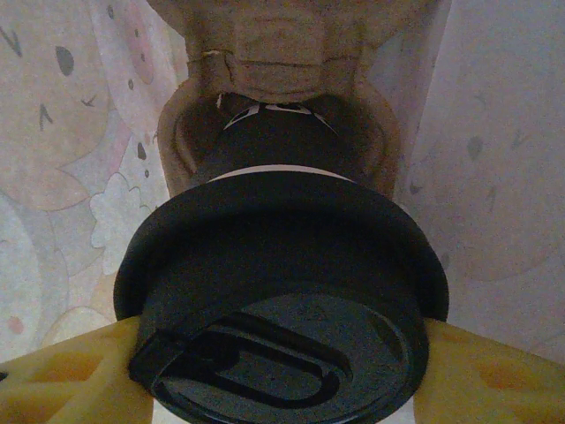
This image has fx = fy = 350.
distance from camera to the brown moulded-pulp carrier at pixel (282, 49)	132 mm
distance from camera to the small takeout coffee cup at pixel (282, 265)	66 mm
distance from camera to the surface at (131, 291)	86 mm
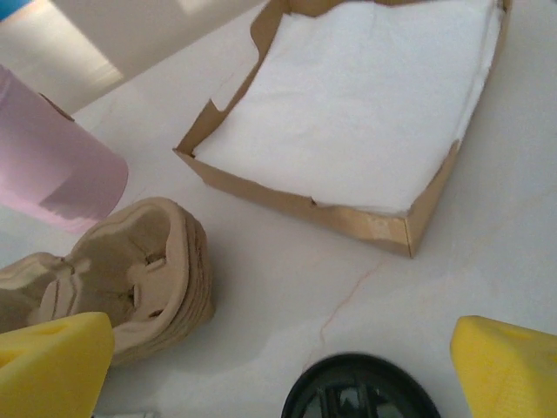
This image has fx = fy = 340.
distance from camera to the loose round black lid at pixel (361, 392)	175 mm
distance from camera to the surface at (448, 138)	213 mm
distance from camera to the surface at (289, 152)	272 mm
